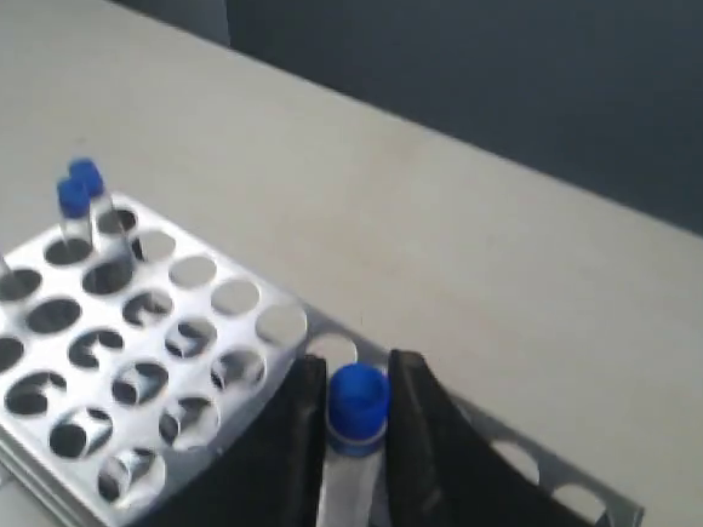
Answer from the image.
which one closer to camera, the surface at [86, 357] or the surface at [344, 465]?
The surface at [344, 465].
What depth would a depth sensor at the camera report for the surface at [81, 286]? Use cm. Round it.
Approximately 27 centimetres.
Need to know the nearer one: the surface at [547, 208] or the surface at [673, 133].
The surface at [547, 208].
